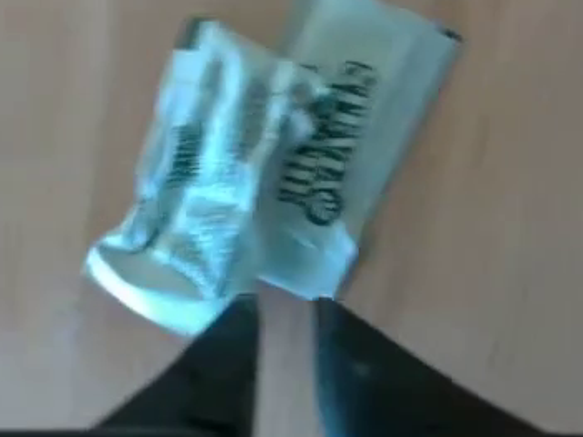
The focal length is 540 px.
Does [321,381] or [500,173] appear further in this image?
[500,173]

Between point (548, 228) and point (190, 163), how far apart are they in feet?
0.26

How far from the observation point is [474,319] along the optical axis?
0.12m

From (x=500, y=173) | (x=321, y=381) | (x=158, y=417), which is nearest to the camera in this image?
(x=158, y=417)

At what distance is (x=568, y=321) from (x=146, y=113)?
10.3cm

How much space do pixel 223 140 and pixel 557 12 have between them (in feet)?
0.24

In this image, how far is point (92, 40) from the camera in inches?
4.23

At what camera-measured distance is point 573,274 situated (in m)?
0.12

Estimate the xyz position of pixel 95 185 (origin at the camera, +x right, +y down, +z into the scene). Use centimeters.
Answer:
(-4.2, -0.7, 11.2)

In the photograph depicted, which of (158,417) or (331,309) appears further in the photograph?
(331,309)

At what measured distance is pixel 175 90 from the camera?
0.10 metres

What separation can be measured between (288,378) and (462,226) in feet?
0.17

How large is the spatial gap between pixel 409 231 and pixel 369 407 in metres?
0.05

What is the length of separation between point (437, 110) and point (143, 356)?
0.08 meters

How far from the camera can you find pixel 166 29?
0.11 meters

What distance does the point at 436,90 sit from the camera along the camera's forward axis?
0.375ft

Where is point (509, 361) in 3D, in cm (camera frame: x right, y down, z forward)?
(4.9, 3.2, 12.5)

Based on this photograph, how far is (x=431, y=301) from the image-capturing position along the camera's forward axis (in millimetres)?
122

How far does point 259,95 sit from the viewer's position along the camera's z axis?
0.322 ft

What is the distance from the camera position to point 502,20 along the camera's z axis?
113 mm

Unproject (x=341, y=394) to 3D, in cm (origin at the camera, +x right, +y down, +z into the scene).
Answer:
(0.8, 2.8, 8.5)

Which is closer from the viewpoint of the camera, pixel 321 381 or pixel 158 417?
pixel 158 417

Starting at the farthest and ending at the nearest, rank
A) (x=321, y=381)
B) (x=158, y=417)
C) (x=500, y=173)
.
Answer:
(x=500, y=173) > (x=321, y=381) > (x=158, y=417)
